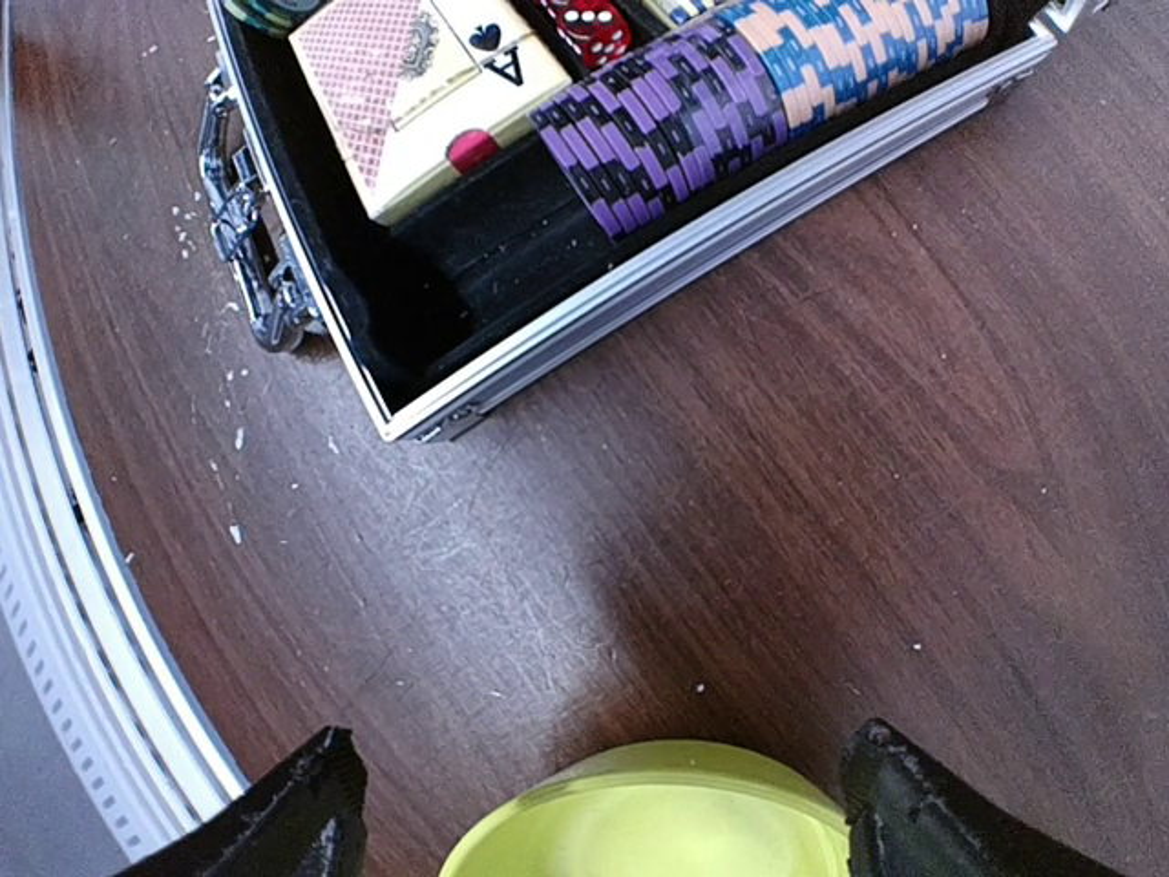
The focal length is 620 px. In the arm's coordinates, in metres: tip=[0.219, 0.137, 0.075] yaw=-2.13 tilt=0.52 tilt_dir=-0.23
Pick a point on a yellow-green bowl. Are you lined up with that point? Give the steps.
Yellow-green bowl: pixel (671, 808)
Spot straight below the gripper: (648, 654)
Offset right in the picture ≈ 0.007 m
Offset up in the picture ≈ -0.047 m
Picture right, in the arm's axes = (cos(yaw), sin(yaw)) = (cos(-2.13), sin(-2.13)) = (-0.531, -0.848)
Picture up, in the arm's axes = (-sin(yaw), cos(yaw)) = (0.848, -0.531)
Move = offset right × picture right + offset up × picture up = 0.007 × (-0.531, -0.848) + (-0.047) × (0.848, -0.531) = (-0.044, 0.019) m
Goal = tip + move = (0.219, 0.137) + (-0.044, 0.019) = (0.175, 0.156) m
Distance to move = √((-0.044)² + 0.019²) = 0.048 m
Lined up (within 0.02 m)? 0.048 ≥ 0.02, so no
